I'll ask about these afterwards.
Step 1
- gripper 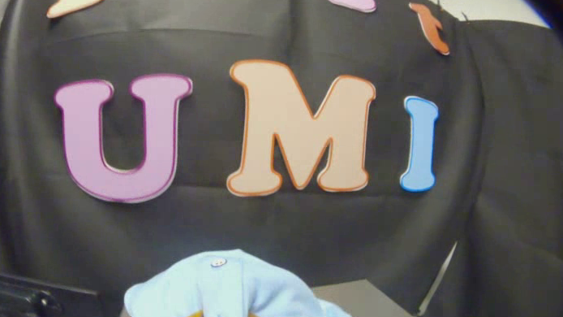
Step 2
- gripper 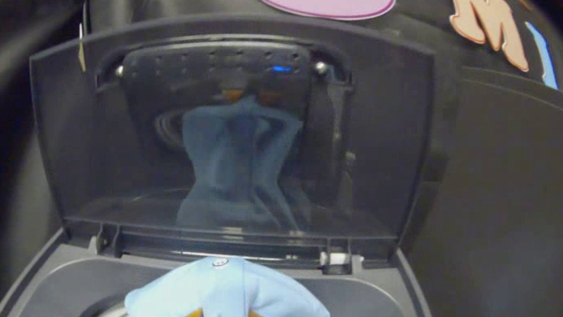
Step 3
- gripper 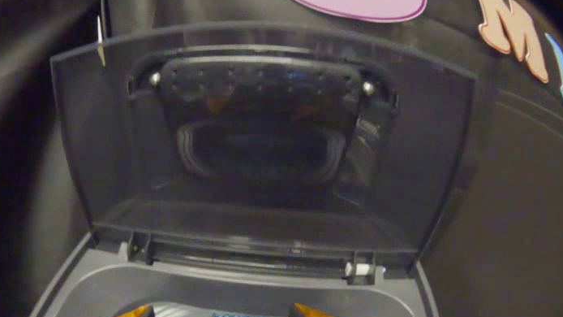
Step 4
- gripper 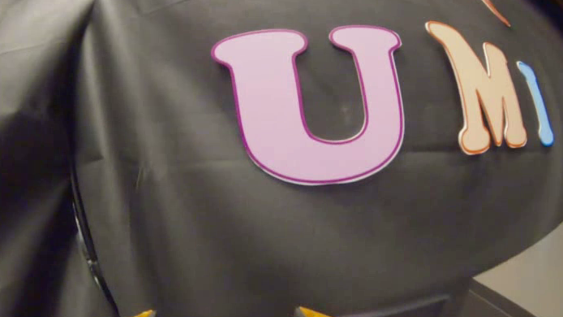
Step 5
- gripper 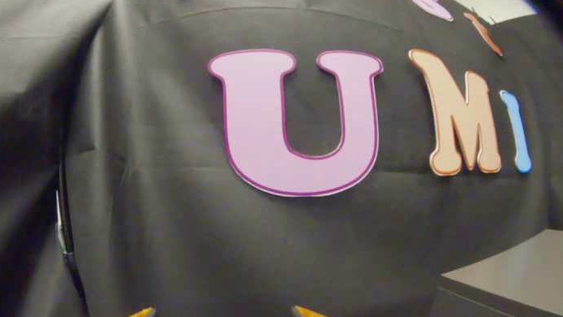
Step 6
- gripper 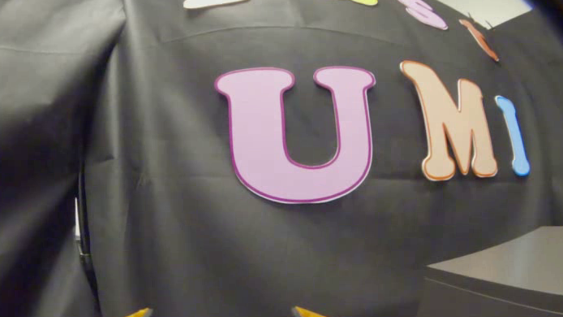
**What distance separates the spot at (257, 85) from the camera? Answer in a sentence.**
The spot at (257, 85) is at a depth of 43.8 centimeters.

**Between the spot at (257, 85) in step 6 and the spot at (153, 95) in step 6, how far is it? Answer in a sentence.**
The distance from the spot at (153, 95) in step 6 to the spot at (257, 85) in step 6 is 17.6 centimeters.

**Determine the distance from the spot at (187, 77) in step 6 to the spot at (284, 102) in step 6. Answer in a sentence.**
The spot at (187, 77) in step 6 and the spot at (284, 102) in step 6 are 17.3 centimeters apart.

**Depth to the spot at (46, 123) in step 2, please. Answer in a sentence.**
The spot at (46, 123) in step 2 is at a depth of 19.2 centimeters.

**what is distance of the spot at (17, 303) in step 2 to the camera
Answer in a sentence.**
The depth of the spot at (17, 303) in step 2 is 11.8 centimeters.

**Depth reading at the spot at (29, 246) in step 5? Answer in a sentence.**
The camera is separated from the spot at (29, 246) in step 5 by 22.6 centimeters.

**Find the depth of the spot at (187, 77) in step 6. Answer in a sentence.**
The spot at (187, 77) in step 6 has a depth from the camera of 42.8 centimeters.

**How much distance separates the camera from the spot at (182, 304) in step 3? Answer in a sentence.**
The depth of the spot at (182, 304) in step 3 is 23.2 centimeters.

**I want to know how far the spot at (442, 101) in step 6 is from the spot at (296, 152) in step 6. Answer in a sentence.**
The estimated distance from the spot at (296, 152) in step 6 to the spot at (442, 101) in step 6 is 36.8 centimeters.

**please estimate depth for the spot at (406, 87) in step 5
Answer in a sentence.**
The spot at (406, 87) in step 5 appears at a camera distance of 45.4 centimeters.

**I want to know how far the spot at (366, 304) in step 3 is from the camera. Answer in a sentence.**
The distance between the camera and the spot at (366, 304) in step 3 comes out to 22.8 centimeters.

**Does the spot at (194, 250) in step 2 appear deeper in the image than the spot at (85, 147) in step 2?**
yes

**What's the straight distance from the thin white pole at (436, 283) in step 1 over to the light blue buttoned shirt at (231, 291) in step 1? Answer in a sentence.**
The thin white pole at (436, 283) in step 1 and the light blue buttoned shirt at (231, 291) in step 1 are 100.2 centimeters apart.

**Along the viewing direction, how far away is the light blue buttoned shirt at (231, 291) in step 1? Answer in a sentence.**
The light blue buttoned shirt at (231, 291) in step 1 has a depth from the camera of 12.7 centimeters.

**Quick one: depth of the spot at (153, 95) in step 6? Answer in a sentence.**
The z-distance from the camera to the spot at (153, 95) in step 6 is 40.7 centimeters.

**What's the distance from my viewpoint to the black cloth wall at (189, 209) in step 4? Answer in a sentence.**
The black cloth wall at (189, 209) in step 4 lies at roughly 38.4 centimeters from the camera.

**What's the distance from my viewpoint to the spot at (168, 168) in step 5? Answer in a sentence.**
The camera sees the spot at (168, 168) in step 5 at a depth of 36.3 centimeters.

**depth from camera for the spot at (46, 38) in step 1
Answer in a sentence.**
By my estimate, the spot at (46, 38) in step 1 is 36.9 centimeters from the camera.

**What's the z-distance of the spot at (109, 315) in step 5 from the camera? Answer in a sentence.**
The distance from the camera to the spot at (109, 315) in step 5 is 29.3 centimeters.

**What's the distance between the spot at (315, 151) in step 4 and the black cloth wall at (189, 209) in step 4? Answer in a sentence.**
The distance from the spot at (315, 151) in step 4 to the black cloth wall at (189, 209) in step 4 is 21.8 centimeters.

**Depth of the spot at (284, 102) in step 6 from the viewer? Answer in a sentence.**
The camera sees the spot at (284, 102) in step 6 at a depth of 43.8 centimeters.

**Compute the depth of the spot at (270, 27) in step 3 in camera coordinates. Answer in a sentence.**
The estimated depth of the spot at (270, 27) in step 3 from the camera is 17.6 centimeters.

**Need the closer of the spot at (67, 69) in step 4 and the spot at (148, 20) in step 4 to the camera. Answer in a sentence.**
Between the spot at (67, 69) in step 4 and the spot at (148, 20) in step 4, the one closer to the camera is the spot at (67, 69) in step 4.

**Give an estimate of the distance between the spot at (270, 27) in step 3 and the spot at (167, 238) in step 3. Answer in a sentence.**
Measured point to point, the spot at (270, 27) in step 3 and the spot at (167, 238) in step 3 are 25.2 centimeters apart.

